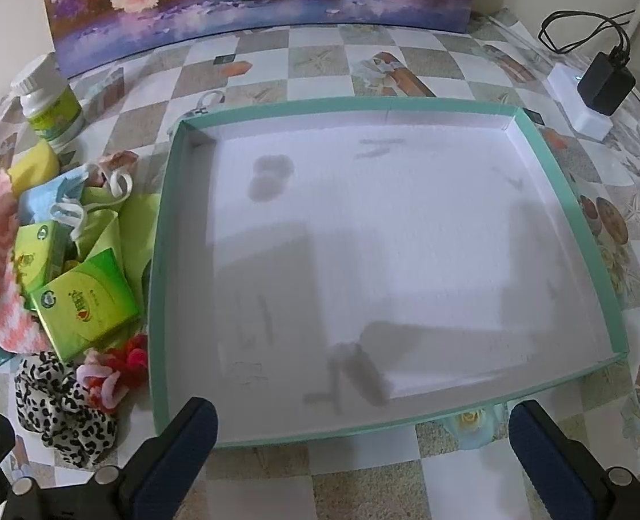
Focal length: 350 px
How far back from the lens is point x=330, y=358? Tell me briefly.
Along the camera's viewing axis, point x=330, y=358 is 20 centimeters out.
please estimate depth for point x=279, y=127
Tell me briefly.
Measured from the camera, point x=279, y=127 is 28 centimeters away.
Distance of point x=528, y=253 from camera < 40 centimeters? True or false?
true
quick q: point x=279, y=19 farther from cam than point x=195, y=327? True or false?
true
